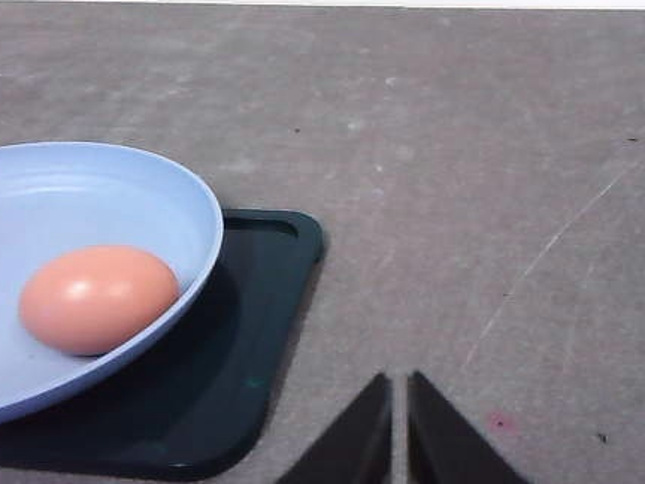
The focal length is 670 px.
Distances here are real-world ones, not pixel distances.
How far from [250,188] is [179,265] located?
0.10m

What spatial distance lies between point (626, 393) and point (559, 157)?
0.646ft

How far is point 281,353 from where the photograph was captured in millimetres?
285

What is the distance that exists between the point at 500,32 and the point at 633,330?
0.41m

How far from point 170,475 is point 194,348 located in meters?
0.06

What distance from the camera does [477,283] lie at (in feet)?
1.06

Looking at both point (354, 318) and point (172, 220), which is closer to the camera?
point (354, 318)

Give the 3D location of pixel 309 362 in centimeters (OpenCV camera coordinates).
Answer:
(-0.5, 5.1, 28.8)

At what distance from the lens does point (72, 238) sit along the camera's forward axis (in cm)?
36.2

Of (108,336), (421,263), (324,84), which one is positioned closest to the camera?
(108,336)

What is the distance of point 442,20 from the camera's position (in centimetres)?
64.8

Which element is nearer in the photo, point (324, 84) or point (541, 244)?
point (541, 244)

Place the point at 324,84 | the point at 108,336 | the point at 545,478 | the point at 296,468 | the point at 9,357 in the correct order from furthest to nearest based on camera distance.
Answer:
1. the point at 324,84
2. the point at 9,357
3. the point at 108,336
4. the point at 545,478
5. the point at 296,468

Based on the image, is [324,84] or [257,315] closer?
[257,315]

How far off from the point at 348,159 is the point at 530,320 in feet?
0.59

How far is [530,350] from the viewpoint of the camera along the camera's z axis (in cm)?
28.2

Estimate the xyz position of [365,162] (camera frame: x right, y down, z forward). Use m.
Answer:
(0.027, -0.051, 0.427)

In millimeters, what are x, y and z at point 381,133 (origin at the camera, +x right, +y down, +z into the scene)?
(40, -74, 460)

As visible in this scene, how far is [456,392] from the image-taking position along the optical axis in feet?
0.88

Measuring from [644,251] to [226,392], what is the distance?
217 millimetres

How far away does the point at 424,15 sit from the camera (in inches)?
26.12

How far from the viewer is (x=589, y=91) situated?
1.620ft

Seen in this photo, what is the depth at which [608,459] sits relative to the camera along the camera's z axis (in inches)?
9.27
